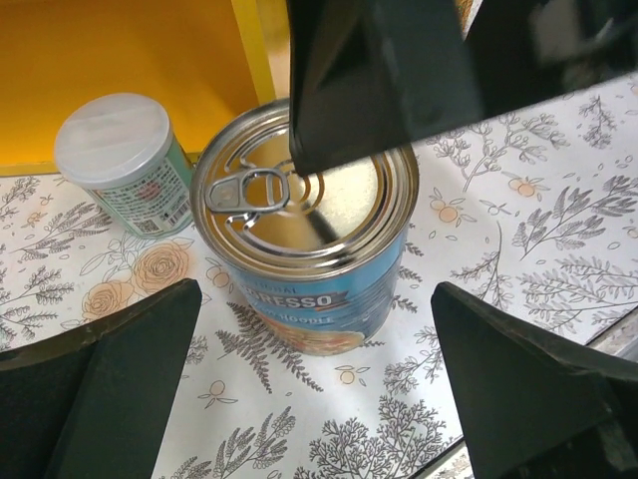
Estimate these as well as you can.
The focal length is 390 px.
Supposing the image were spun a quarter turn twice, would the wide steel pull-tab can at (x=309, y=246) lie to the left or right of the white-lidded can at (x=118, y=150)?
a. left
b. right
a.

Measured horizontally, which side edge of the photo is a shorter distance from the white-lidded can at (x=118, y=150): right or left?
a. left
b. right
a.

